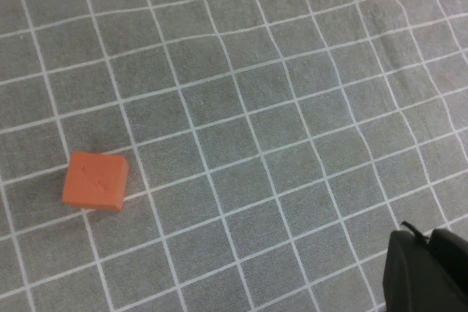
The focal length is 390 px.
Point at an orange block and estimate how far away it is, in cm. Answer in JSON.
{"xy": [97, 170], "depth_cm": 27.2}
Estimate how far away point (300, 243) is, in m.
0.327
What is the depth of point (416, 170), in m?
0.369
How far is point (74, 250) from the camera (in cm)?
28.7
